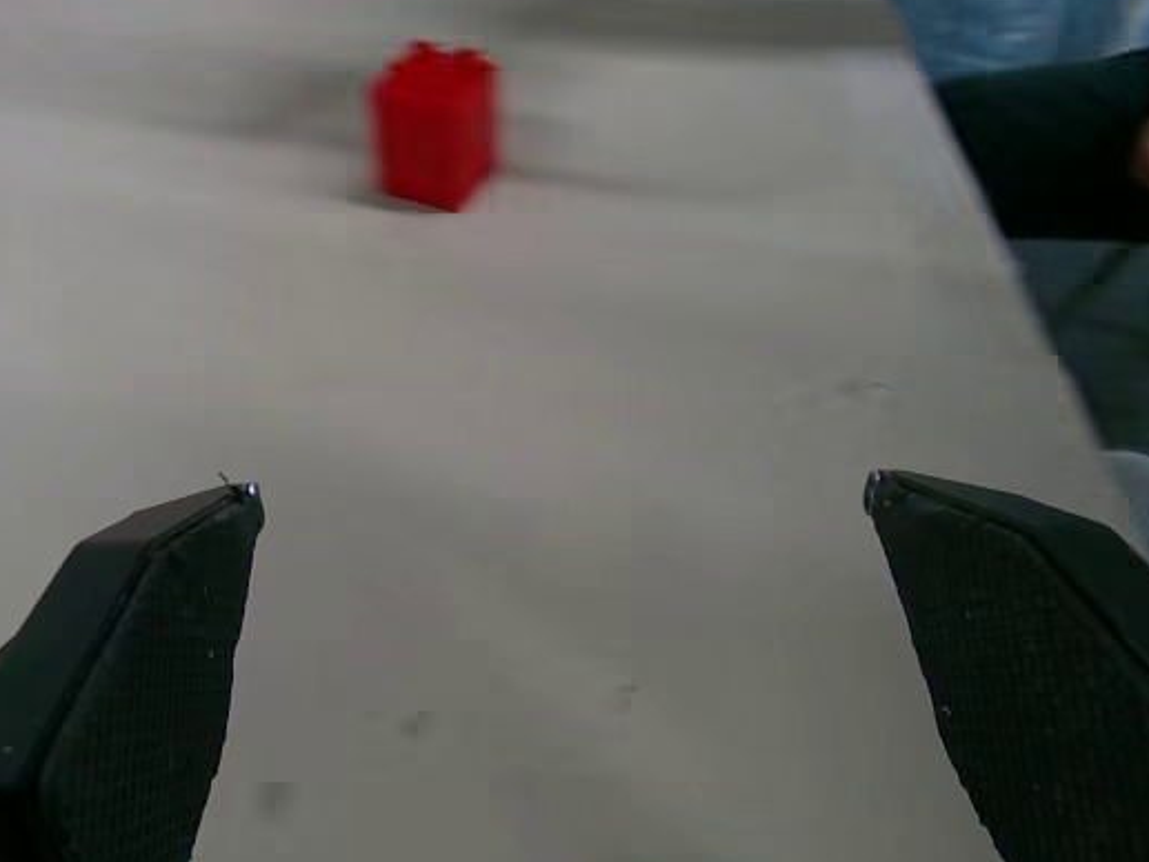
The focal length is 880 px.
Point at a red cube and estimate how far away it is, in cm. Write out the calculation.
Pixel: (436, 127)
Edge pixels: (433, 43), (433, 207)
Size in the image = 207 − 43 = 164 px
Actual size ≈ 5.0 cm
Distance from the camera = focal length × actual size / size in the image = 880 × 5.0 / 164 = 26.8 cm
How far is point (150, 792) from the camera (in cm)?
7.0
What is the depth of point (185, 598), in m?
0.079
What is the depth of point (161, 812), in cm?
7.2
